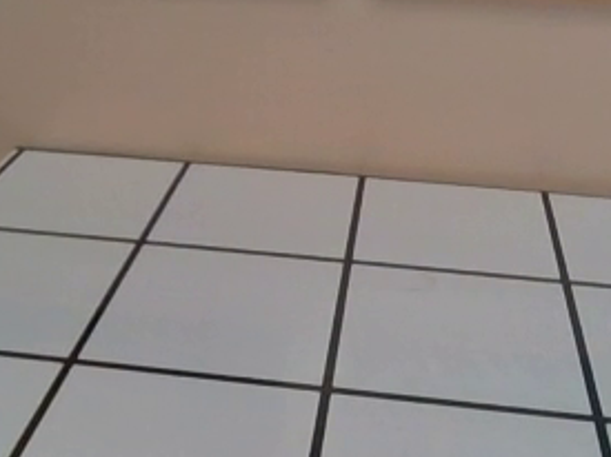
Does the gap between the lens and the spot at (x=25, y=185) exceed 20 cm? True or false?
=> true
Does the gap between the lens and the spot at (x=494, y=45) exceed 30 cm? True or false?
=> true
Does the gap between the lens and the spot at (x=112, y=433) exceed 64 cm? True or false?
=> false
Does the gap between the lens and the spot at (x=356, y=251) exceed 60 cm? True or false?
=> false
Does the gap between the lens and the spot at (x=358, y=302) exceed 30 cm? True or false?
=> true
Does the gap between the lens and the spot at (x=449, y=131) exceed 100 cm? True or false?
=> false
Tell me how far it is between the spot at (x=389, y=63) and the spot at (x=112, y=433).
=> approximately 26.4 cm
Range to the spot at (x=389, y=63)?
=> approximately 47.9 cm
